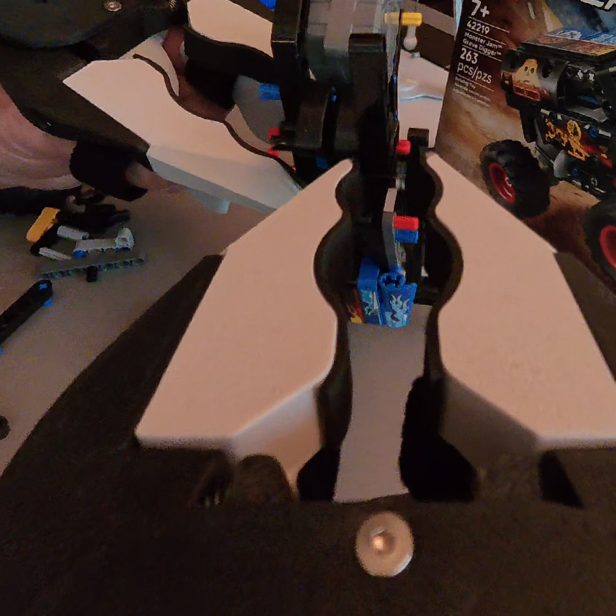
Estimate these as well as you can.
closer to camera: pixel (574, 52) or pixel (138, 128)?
Should be pixel (138, 128).
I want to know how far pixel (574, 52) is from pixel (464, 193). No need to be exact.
Around 0.20 m, point to point.
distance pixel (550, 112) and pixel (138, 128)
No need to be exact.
I'd say 0.22 m.
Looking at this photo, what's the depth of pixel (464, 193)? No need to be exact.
The camera is 0.10 m from pixel (464, 193).
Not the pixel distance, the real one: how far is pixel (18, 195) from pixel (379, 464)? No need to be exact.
Around 0.27 m, point to point.
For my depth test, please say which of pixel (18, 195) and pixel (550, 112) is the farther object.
It would be pixel (18, 195).
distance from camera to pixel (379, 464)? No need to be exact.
I'd say 0.24 m.
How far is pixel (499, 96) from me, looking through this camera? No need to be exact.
Pixel (499, 96) sits about 0.27 m away.
